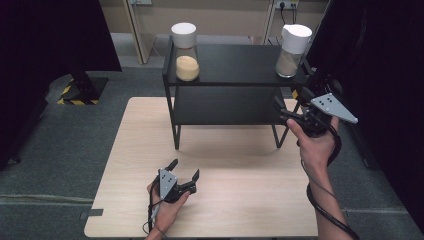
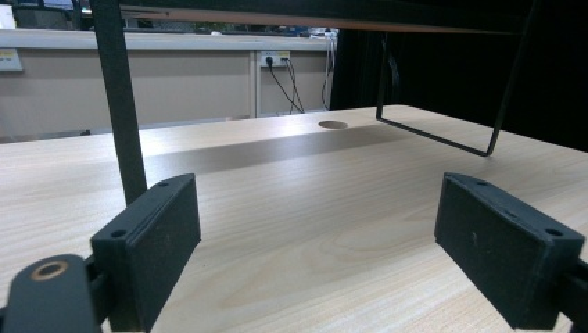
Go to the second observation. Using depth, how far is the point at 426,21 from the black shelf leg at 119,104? My estimate is 25.1 cm.
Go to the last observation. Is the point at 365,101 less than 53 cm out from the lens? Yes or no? No.
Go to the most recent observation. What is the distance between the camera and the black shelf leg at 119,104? That's 19.5 cm.
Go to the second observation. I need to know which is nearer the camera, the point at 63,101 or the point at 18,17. The point at 63,101 is closer to the camera.
